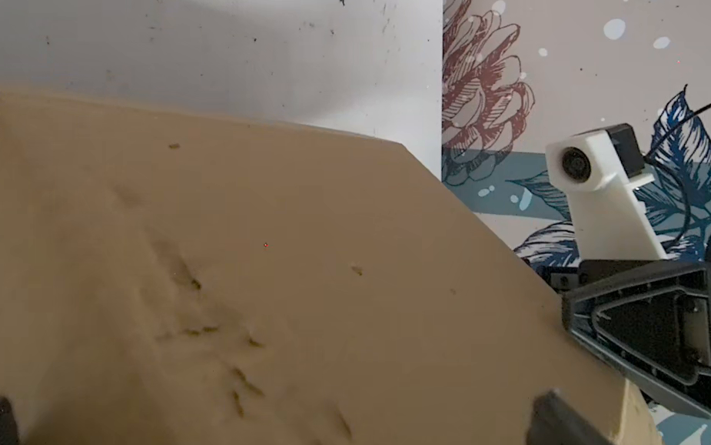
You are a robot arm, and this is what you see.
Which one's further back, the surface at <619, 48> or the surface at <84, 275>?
Between the surface at <619, 48> and the surface at <84, 275>, the object deeper in the scene is the surface at <619, 48>.
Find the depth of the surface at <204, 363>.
The camera is separated from the surface at <204, 363> by 4.0 in.
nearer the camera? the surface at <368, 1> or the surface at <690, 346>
Of the two, the surface at <368, 1> and the surface at <690, 346>, the one nearest the camera is the surface at <690, 346>.
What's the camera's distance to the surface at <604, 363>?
The distance between the camera and the surface at <604, 363> comes out to 11.1 in.
